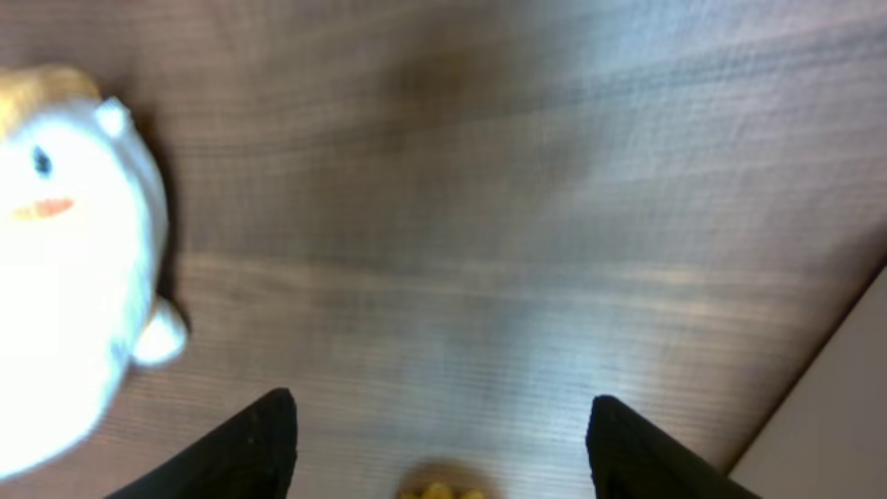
Give the lateral move that would center the gripper on the white plush duck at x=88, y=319.
1) 104 millimetres to the right 2) 104 millimetres to the left
Answer: 2) 104 millimetres to the left
What's the remaining forward stroke to the white plush duck?
1) 38 millimetres 2) 18 millimetres
Answer: 1) 38 millimetres
